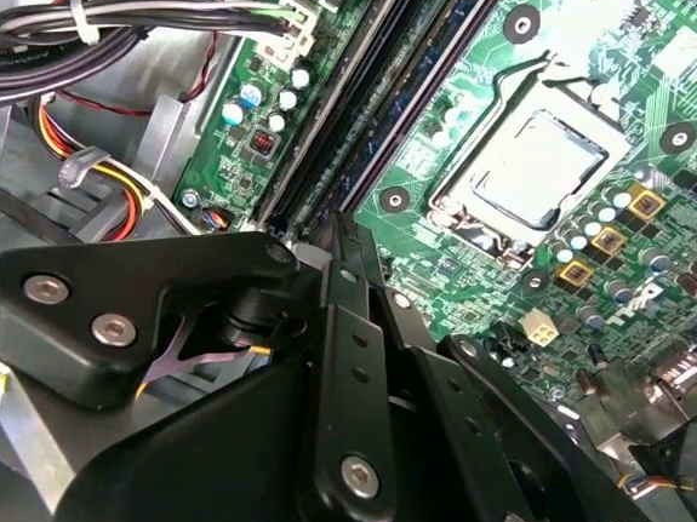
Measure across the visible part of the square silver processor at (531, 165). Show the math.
Physical span ≈ 5.2 cm
Opposite edges: (477, 126), (581, 201)
Apparent span = √((581 − 477)² + (201 − 126)²) = 128 px
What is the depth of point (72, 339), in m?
0.069
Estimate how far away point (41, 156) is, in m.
0.174
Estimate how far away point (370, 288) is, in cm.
13.4
